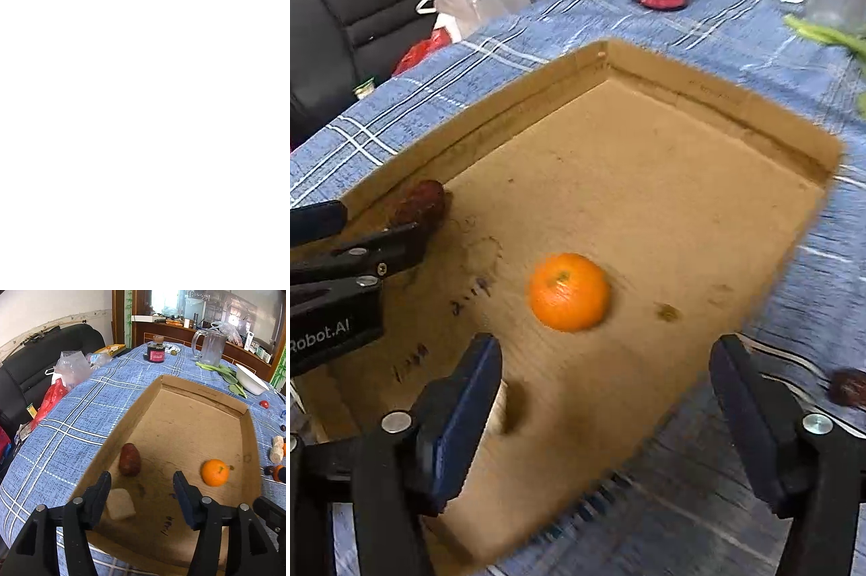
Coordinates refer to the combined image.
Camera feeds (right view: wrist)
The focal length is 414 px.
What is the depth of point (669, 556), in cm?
12.8
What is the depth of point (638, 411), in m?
0.169
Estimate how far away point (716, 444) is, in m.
0.158
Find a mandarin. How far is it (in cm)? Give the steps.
Location: (568, 291)
Edge pixels: (528, 292), (612, 292)
Apparent size = 612 - 528 = 84 px
True size ≈ 3.7 cm
Depth = focal length · true size / apparent size = 414 · 3.7 / 84 = 18.2 cm
